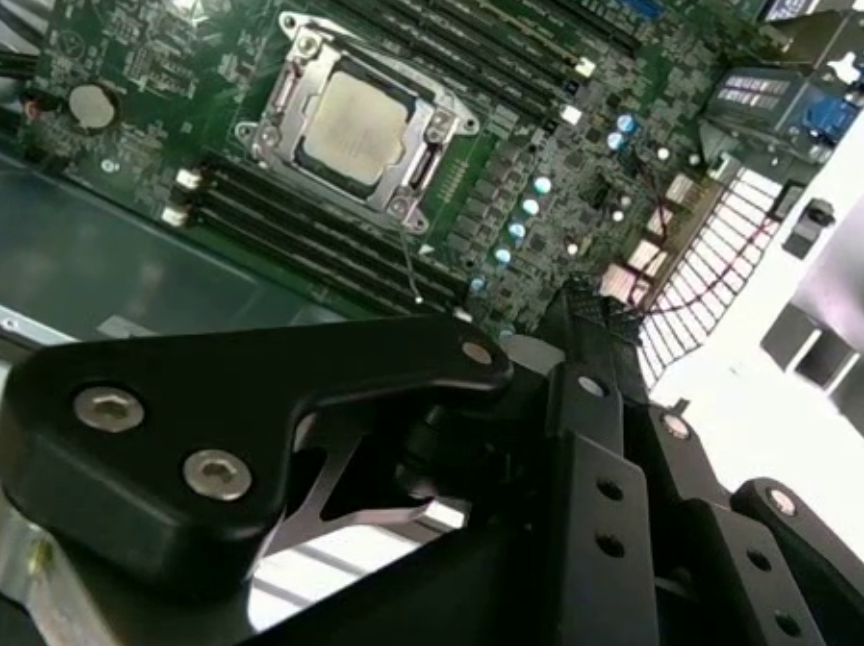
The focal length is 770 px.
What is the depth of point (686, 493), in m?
0.107
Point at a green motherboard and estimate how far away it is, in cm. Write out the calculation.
Location: (237, 79)
Edges: (24, 129), (699, 129)
Apparent size = 699 - 24 = 675 px
Actual size ≈ 32.7 cm
Distance = focal length · actual size / apparent size = 770 · 32.7 / 675 = 37.3 cm
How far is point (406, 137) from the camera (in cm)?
36.6
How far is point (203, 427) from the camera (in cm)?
7.6
